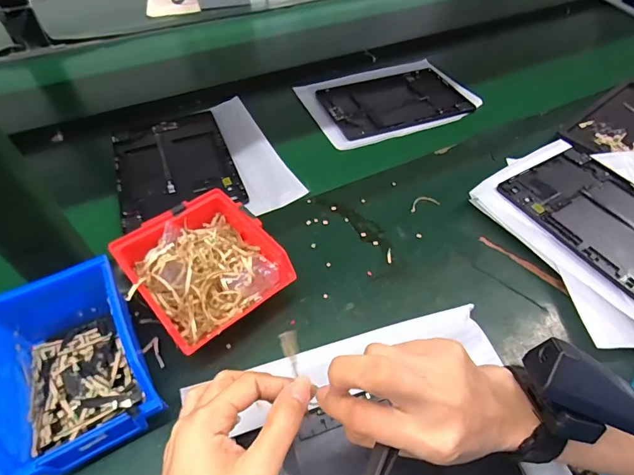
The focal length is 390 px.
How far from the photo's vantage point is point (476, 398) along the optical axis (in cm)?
22.0

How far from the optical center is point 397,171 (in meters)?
0.537

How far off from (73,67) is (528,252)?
0.975 m

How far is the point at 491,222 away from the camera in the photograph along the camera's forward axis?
472 mm

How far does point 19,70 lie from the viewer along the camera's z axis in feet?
2.731

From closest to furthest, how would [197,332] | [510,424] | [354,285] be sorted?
1. [510,424]
2. [197,332]
3. [354,285]

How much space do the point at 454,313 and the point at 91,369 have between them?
33.3cm

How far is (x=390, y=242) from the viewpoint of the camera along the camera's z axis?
0.462m

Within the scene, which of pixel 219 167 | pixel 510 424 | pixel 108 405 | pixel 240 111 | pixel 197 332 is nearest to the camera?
pixel 510 424

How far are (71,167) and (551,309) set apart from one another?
38.71 inches

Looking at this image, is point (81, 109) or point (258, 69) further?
point (258, 69)

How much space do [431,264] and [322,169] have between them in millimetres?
218

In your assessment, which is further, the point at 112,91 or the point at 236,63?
the point at 236,63

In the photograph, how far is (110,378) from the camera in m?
0.347

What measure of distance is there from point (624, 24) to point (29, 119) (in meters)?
1.382

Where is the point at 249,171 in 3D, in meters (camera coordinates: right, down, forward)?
(-0.092, -0.091, 0.549)

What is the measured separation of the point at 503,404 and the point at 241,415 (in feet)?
0.593

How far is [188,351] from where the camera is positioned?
1.107 ft

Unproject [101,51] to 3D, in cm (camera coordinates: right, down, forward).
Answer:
(-47.8, -41.5, 91.0)

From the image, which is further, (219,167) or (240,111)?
(240,111)

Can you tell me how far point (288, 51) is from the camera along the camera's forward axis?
1074 millimetres

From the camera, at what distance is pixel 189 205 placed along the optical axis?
16.30 inches

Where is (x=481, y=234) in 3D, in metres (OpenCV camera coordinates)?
(0.201, -0.004, 0.468)
